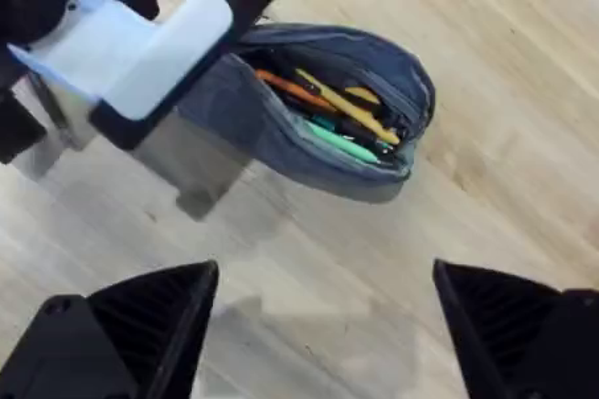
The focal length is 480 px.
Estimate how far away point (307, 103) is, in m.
0.431
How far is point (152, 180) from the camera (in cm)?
43.6
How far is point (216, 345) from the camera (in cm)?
42.9
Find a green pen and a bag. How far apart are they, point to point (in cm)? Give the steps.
Green pen: at (344, 144), depth ≈ 41.9 cm
Bag: at (232, 105), depth ≈ 39.9 cm
Gap across the image ≈ 9.8 cm
Depth gap = 41.9 − 39.9 = 2.0 cm
Distance = √(gap across the image² + depth gap²) = √(9.8² + 2.0²) = 10.0 cm
